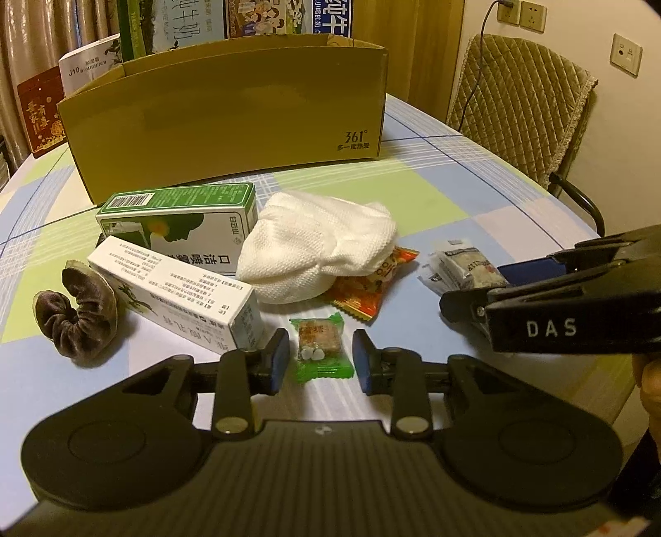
- relative depth the surface at column 477, row 172 wrt the surface at column 341, row 356: 175 mm
- distance to the surface at column 401, row 136 minus distance to the surface at column 189, row 229: 219 mm
- depth diff the surface at column 181, row 98 - the surface at column 362, row 259: 72 mm
